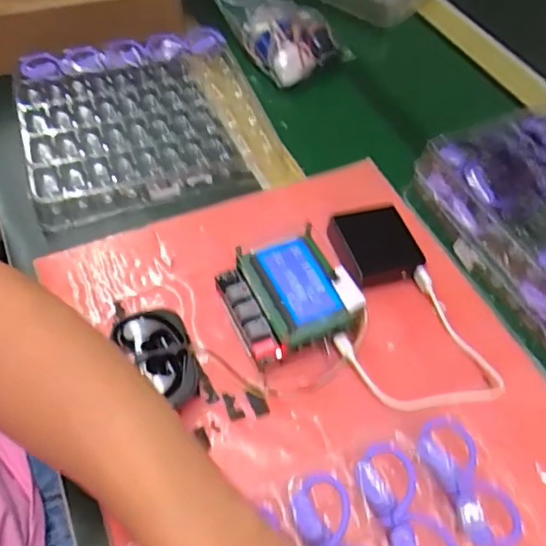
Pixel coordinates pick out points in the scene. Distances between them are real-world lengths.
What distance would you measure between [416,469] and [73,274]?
12.85 inches

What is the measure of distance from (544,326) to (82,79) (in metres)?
0.544

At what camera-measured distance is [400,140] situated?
776 mm

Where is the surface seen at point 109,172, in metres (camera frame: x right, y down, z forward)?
(-0.164, -0.100, 0.543)

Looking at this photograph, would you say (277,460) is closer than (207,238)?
Yes

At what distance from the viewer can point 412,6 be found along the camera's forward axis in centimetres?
73.3

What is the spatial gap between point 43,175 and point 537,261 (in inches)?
18.07

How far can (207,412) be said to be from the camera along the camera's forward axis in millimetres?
413

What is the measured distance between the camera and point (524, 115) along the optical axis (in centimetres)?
56.6

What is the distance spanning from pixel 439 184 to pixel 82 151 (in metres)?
0.361

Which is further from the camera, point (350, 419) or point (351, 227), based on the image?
point (351, 227)

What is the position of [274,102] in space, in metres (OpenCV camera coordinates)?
(0.002, -0.226, 0.717)

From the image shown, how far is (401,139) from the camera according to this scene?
77.5 cm

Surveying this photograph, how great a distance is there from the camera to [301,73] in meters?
0.666

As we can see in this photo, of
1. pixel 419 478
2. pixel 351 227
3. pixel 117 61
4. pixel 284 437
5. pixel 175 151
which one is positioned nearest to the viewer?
pixel 419 478

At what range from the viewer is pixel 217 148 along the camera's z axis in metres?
0.569

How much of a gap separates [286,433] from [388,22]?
0.604 metres

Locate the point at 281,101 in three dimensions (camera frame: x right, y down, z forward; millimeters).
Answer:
(11, -226, 715)

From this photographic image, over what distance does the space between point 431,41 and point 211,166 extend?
423 millimetres

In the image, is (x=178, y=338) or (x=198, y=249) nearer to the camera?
(x=178, y=338)

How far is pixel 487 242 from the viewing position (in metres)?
0.499

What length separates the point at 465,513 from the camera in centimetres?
33.9

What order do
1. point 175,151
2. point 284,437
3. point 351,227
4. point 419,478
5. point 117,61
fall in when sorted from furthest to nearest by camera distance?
point 117,61, point 175,151, point 351,227, point 284,437, point 419,478
